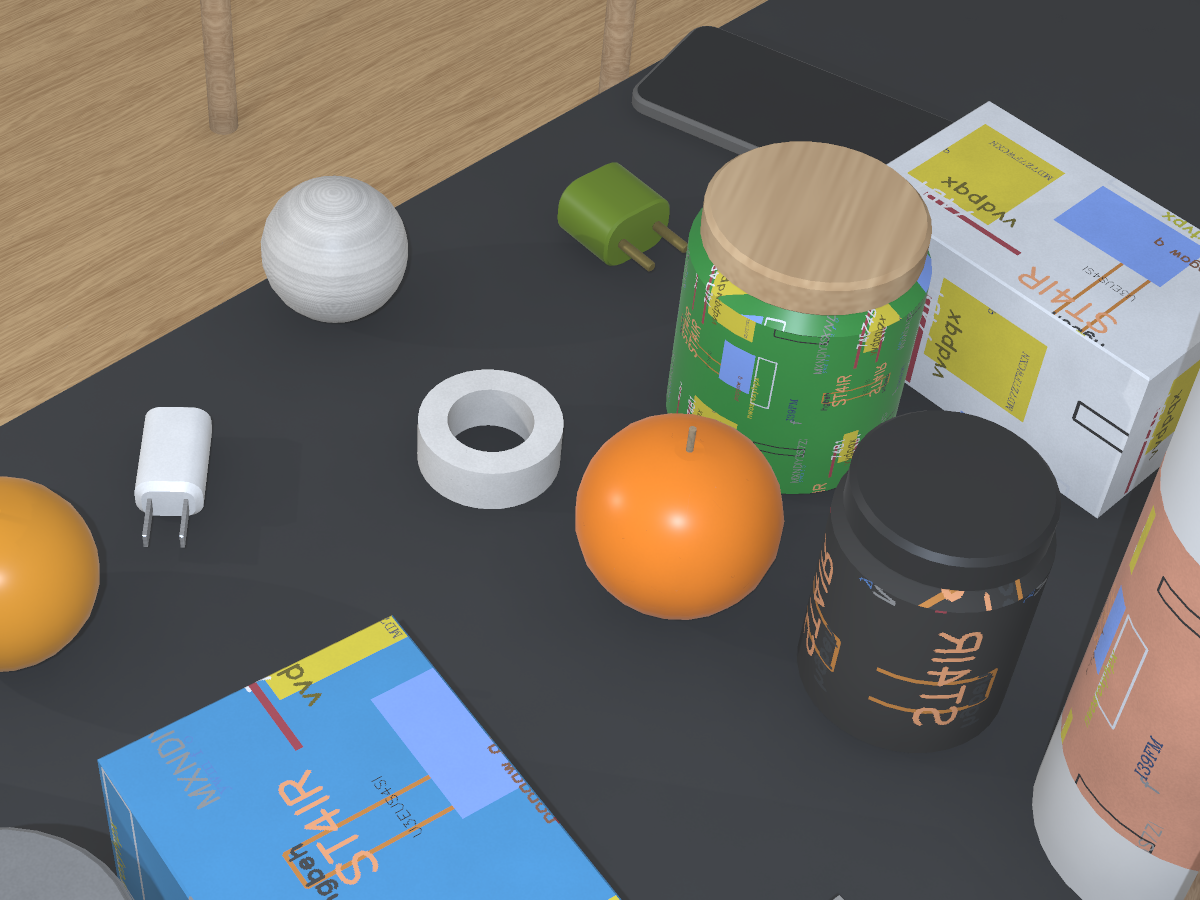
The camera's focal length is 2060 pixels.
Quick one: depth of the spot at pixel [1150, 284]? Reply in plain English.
The depth of the spot at pixel [1150, 284] is 75.4 cm.
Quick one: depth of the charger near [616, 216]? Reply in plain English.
The depth of the charger near [616, 216] is 83.1 cm.
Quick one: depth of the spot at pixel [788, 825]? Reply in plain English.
The depth of the spot at pixel [788, 825] is 66.7 cm.
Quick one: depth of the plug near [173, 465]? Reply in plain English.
The depth of the plug near [173, 465] is 73.0 cm.
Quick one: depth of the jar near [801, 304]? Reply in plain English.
The depth of the jar near [801, 304] is 69.8 cm.
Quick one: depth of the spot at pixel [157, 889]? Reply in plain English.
The depth of the spot at pixel [157, 889] is 59.0 cm.
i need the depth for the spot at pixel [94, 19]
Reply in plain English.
The spot at pixel [94, 19] is at a depth of 213.1 cm.
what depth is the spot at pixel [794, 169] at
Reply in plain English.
The camera's distance to the spot at pixel [794, 169] comes out to 73.3 cm.
